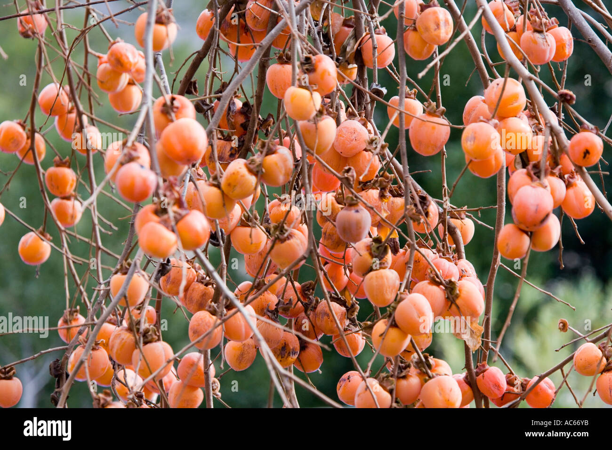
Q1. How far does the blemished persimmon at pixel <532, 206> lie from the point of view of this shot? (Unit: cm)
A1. The estimated depth of the blemished persimmon at pixel <532, 206> from the camera is 109 centimetres.

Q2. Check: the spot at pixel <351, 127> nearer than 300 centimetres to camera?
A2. Yep

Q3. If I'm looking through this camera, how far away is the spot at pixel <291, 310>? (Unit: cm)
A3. The spot at pixel <291, 310> sits 139 centimetres from the camera.

